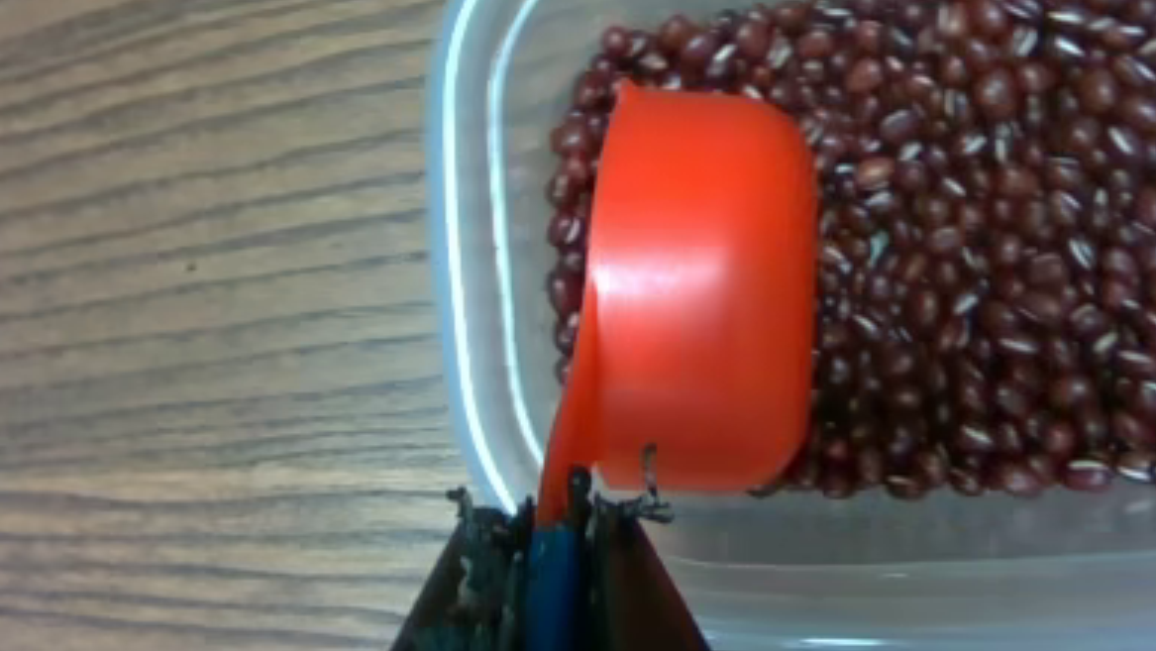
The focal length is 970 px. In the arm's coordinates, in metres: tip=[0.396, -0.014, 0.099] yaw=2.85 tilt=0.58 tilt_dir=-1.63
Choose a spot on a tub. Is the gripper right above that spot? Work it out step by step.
Tub: pixel (497, 31)
Going straight down, the gripper lands at: (655, 443)
Error right in the image: about -0.019 m
Error up in the image: about 0.066 m
Image right, in the arm's axes = (cos(yaw), sin(yaw)) = (cos(2.85), sin(2.85)) = (-0.958, 0.287)
Image up, in the arm's axes = (-sin(yaw), cos(yaw)) = (-0.287, -0.958)
Move = error right * image right + error up * image up = -0.019 * (-0.958, 0.287) + 0.066 * (-0.287, -0.958) = (-0.001, -0.069) m
New position = tip + move = (0.396, -0.014) + (-0.001, -0.069) = (0.395, -0.083) m
Distance to move = sqrt((-0.001)^2 + (-0.069)^2) = 0.069 m
Lined up (within 0.02 m)? 0.069 >= 0.02, so no
